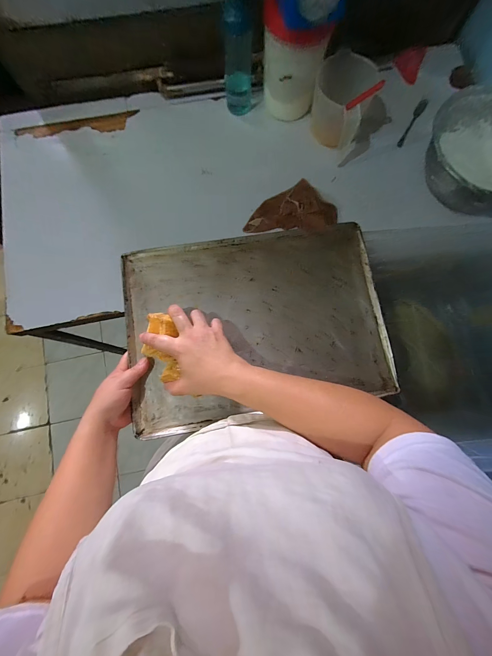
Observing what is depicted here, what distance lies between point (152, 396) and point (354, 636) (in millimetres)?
384

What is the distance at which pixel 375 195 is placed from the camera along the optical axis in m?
0.83

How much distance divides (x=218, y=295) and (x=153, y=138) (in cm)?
60.4

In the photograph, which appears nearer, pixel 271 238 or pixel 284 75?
pixel 271 238

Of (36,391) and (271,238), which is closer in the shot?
(271,238)

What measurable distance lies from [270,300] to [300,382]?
179 mm

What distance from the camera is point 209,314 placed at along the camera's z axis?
0.50 metres

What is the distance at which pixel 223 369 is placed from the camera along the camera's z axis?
0.39m

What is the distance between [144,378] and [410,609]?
41.6cm

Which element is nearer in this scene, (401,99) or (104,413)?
(104,413)

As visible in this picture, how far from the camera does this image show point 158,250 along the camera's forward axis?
20.20 inches

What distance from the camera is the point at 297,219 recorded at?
716 millimetres

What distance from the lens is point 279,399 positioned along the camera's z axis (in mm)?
372

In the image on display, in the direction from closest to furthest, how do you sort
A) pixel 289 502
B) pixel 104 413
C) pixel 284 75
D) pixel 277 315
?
pixel 289 502
pixel 104 413
pixel 277 315
pixel 284 75

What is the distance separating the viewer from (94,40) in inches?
28.55

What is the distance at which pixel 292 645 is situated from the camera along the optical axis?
144 mm

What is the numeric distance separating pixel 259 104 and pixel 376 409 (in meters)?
0.88

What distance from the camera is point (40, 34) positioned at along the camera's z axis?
27.69 inches

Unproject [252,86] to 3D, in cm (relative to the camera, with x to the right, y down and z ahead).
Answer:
(1.8, -67.5, 76.6)

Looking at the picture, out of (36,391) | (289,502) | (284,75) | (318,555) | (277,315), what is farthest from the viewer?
(36,391)

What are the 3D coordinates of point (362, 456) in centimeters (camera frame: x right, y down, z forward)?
(14.3, 15.7, 33.5)

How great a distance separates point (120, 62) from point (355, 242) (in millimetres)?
840

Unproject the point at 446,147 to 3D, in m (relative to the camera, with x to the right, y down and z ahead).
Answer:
(0.527, -0.473, 0.717)
